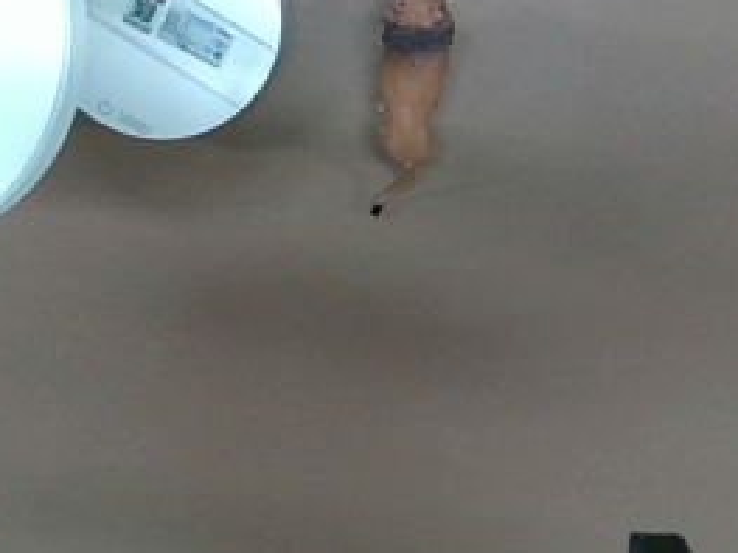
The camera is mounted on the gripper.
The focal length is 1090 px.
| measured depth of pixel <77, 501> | 62.6 centimetres. |
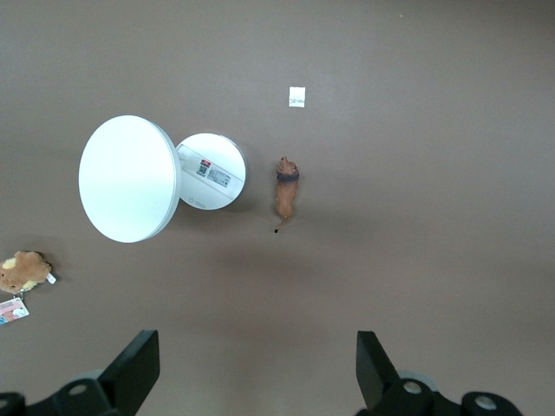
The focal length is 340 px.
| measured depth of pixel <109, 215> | 30.7 centimetres. |
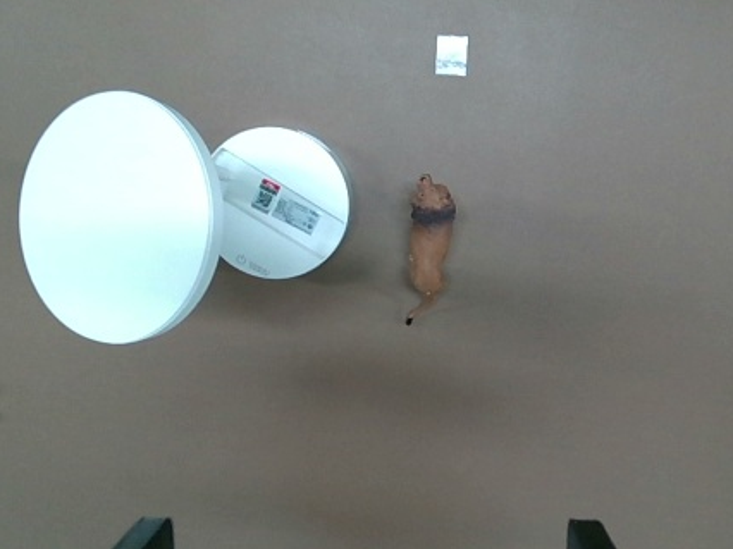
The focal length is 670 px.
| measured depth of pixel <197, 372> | 58.7 centimetres. |
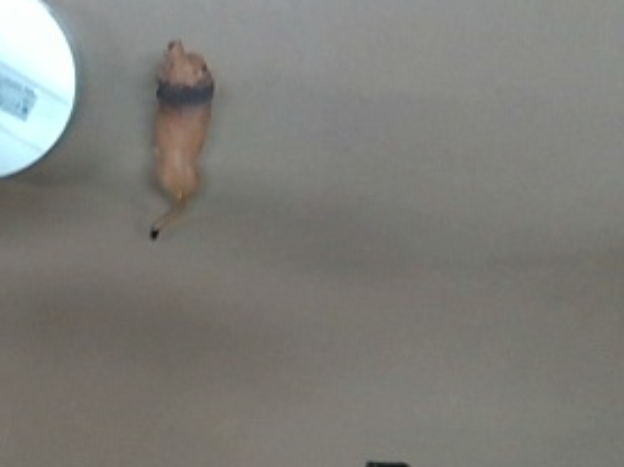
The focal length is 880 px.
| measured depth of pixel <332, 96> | 55.8 centimetres. |
